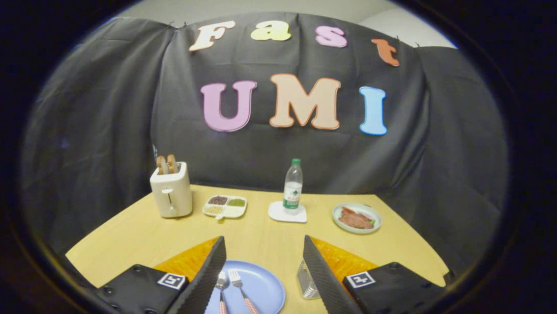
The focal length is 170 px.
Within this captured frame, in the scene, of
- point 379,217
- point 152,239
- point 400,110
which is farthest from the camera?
point 400,110

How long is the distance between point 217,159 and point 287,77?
0.604 m

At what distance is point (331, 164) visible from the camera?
2.720 ft

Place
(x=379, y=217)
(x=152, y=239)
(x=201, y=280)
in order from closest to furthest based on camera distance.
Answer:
1. (x=201, y=280)
2. (x=152, y=239)
3. (x=379, y=217)

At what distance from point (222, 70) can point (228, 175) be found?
2.142 feet

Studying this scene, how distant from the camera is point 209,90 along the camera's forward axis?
764 mm

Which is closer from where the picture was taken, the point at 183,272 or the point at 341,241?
the point at 183,272

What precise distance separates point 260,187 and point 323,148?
0.398 metres

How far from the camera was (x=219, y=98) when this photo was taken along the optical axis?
0.772 metres

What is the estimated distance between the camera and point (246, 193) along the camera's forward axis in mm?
728

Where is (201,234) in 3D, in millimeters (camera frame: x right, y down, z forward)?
(-225, 255, 401)

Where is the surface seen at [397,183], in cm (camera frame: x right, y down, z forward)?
(71.0, 15.6, 79.4)

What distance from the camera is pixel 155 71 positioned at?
68.5cm

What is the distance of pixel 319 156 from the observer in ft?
2.701

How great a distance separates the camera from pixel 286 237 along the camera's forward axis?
17.27 inches

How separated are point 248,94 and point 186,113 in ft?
1.164

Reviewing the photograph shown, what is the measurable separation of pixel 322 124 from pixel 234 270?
0.764m

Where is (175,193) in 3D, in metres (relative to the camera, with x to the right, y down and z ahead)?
(-0.332, 0.127, 0.450)

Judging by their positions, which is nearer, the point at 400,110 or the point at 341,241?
the point at 341,241

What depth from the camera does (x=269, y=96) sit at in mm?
770

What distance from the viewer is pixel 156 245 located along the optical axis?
29.8cm

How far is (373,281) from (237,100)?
2.840ft

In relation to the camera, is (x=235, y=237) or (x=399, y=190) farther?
(x=399, y=190)
